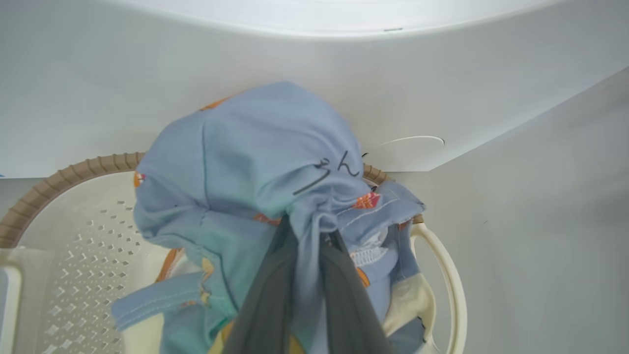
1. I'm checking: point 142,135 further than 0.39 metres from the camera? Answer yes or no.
No.
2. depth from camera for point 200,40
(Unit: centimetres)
Around 12.6 centimetres.
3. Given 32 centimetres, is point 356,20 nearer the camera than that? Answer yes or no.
Yes.
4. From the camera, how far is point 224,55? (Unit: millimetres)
Around 138 millimetres.
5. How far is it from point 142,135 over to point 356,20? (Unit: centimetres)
Around 19.1 centimetres.
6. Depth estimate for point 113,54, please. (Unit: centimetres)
Around 12.3 centimetres.
